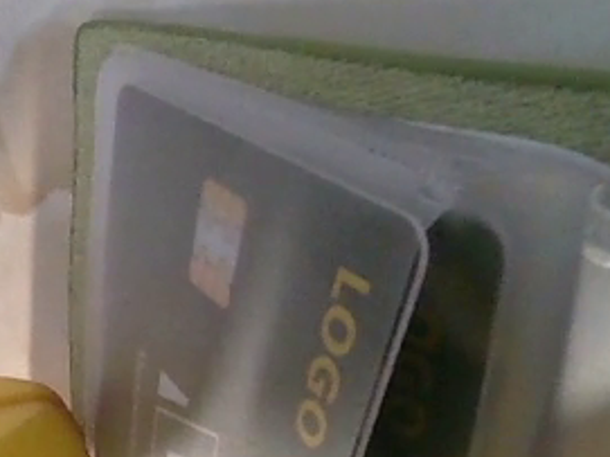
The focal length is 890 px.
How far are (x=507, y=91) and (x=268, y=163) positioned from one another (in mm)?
21

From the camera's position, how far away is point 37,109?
12.7 centimetres

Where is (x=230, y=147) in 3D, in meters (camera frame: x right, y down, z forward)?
(-0.007, -0.008, 0.087)

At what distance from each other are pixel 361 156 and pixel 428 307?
15 mm

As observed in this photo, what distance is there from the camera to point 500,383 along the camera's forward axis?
0.079 metres

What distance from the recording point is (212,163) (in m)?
0.089

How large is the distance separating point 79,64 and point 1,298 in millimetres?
46

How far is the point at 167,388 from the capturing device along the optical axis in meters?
0.096

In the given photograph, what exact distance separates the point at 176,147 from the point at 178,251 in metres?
0.011

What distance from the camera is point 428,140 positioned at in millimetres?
83

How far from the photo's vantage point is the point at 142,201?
0.329ft

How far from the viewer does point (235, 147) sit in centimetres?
8.6

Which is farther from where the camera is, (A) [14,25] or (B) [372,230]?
(A) [14,25]

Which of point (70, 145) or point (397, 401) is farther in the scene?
point (70, 145)

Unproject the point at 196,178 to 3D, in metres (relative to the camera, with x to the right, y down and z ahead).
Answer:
(-0.011, -0.005, 0.091)

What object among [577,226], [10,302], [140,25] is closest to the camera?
[577,226]

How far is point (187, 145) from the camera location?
9.2 centimetres

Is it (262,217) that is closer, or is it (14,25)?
(262,217)

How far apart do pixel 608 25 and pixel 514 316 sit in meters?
0.024

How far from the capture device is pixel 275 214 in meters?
0.082

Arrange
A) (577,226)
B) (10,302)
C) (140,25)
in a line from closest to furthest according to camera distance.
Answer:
(577,226)
(140,25)
(10,302)

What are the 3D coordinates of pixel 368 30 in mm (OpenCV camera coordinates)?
(6, -18, 88)

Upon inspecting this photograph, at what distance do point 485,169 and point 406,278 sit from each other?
0.013m
